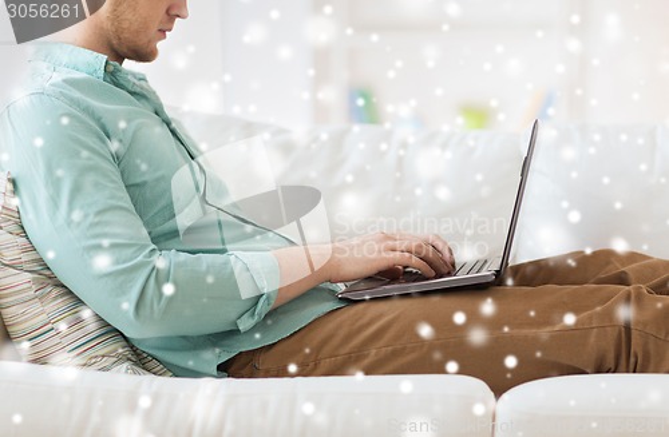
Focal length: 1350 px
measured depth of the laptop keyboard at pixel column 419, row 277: 1.81 meters
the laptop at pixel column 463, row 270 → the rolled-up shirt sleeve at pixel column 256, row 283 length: 0.33 meters
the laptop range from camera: 1.85 meters
